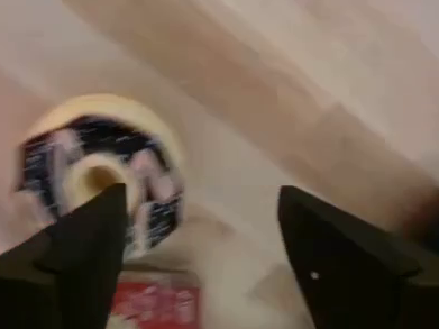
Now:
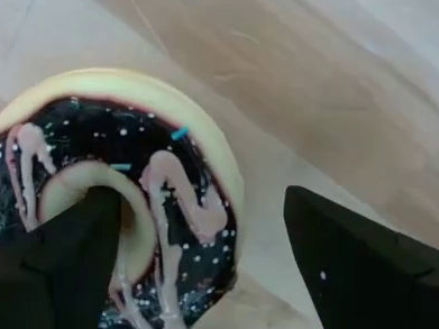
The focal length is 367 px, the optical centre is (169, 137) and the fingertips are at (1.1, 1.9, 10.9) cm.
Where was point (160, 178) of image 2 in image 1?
[140, 164]
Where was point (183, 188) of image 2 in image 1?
[154, 169]
